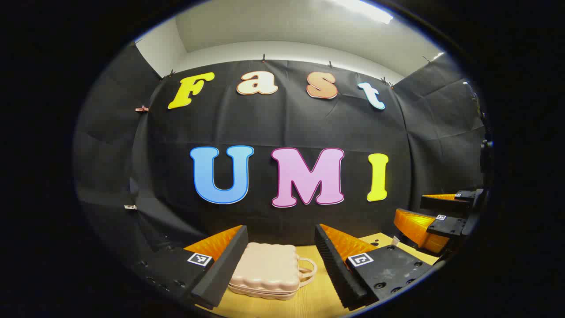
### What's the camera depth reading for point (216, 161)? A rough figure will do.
approximately 25in

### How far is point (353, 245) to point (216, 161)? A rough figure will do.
approximately 27in

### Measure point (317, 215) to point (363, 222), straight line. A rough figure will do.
approximately 13in

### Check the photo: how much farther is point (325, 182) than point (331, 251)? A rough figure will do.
approximately 23in

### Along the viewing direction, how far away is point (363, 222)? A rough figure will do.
approximately 26in

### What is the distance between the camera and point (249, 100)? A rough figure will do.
approximately 26in

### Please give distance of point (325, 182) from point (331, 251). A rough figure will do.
approximately 24in

